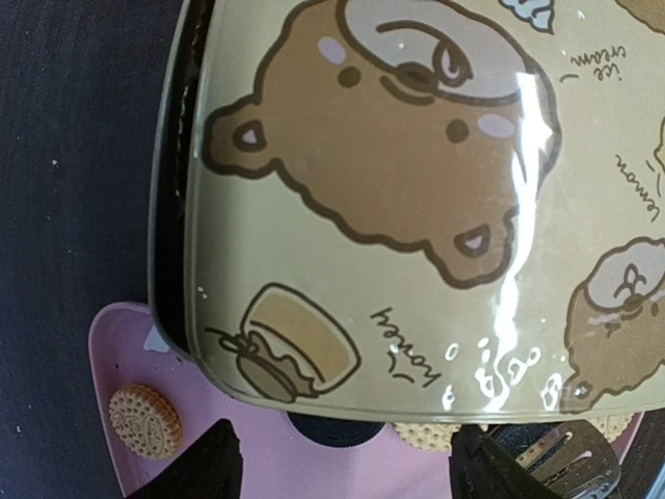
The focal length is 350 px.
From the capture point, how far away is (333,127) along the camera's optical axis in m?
0.081

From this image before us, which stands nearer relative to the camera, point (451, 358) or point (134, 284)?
point (451, 358)

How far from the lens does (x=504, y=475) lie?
6.1 centimetres

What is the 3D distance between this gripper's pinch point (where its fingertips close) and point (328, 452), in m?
0.079

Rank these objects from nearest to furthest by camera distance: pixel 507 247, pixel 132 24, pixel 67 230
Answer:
1. pixel 507 247
2. pixel 132 24
3. pixel 67 230

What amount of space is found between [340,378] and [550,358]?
5.9cm

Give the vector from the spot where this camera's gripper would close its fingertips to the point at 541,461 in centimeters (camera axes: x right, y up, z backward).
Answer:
(9.0, -3.8, -3.0)

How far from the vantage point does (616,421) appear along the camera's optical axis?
130 millimetres

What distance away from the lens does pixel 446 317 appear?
0.085 m

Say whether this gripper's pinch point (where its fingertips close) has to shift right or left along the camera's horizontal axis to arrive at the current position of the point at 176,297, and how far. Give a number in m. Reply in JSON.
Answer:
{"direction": "left", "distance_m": 0.053}

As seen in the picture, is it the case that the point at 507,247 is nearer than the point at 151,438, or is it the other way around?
the point at 507,247

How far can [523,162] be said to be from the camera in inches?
3.11

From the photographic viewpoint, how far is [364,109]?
80mm

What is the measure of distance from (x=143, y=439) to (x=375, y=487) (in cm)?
13.2

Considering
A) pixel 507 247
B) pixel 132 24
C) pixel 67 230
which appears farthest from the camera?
pixel 67 230

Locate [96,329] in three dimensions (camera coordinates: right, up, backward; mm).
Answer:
(-132, -37, -154)

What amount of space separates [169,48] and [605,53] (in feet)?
0.612

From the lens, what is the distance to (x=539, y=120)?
7.7 cm

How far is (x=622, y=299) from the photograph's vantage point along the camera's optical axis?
0.265 ft

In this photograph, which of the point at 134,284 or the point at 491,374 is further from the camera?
the point at 134,284

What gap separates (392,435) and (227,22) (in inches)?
6.94

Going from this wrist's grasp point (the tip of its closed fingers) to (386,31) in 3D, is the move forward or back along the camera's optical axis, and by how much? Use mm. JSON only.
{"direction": "back", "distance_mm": 17}

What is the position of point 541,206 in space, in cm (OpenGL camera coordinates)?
(5.2, 1.4, -8.0)

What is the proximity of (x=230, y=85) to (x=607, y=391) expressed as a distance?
5.55 inches

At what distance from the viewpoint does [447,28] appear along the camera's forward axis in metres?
0.075

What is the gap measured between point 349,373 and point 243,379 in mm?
29

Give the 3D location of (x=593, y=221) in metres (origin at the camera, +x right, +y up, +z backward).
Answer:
(0.070, 0.011, -0.079)
